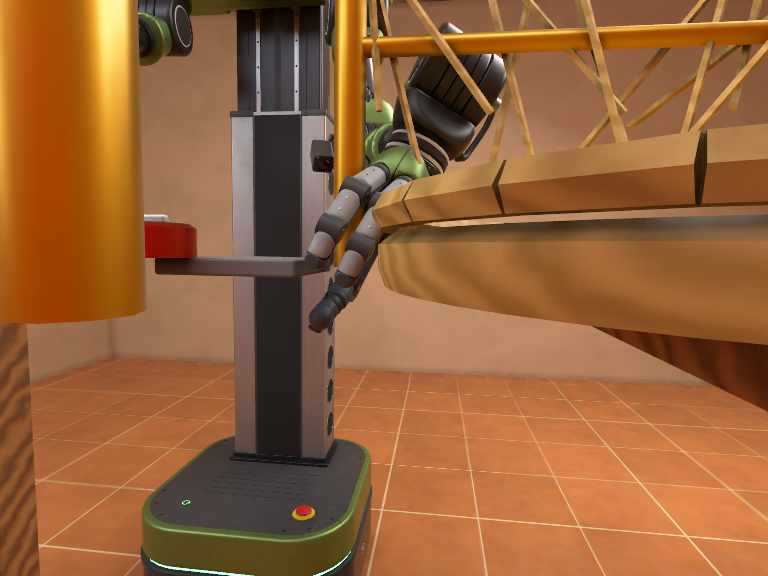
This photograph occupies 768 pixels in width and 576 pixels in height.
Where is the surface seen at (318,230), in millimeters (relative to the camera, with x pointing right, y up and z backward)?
(-43, 38, -287)

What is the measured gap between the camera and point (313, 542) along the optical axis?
865 millimetres

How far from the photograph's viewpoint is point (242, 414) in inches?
45.95

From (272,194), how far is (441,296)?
1.023 metres

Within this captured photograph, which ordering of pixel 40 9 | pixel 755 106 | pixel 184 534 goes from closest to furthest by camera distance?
1. pixel 40 9
2. pixel 184 534
3. pixel 755 106

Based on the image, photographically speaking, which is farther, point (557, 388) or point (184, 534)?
point (557, 388)

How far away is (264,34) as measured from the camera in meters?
1.083

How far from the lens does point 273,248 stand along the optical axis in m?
1.118

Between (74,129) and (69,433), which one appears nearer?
(74,129)

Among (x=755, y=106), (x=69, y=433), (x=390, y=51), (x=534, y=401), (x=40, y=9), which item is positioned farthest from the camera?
(x=755, y=106)

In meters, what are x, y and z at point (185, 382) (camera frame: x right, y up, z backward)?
(-1.211, -0.576, -2.681)

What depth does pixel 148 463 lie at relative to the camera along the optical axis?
167.0 cm

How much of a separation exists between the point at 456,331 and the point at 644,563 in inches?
72.17

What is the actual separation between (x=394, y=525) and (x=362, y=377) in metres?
1.545

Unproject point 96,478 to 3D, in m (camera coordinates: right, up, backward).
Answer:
(-1.018, -0.674, -1.556)

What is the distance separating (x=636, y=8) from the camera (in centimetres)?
264.9

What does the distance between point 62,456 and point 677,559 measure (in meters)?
2.115

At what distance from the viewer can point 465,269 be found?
143 millimetres

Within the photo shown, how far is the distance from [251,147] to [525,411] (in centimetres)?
187.5

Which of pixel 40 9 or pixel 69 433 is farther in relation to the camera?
pixel 69 433

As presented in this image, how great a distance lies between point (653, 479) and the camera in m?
1.611

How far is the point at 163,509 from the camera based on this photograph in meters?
0.947

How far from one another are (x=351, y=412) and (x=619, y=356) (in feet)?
5.877
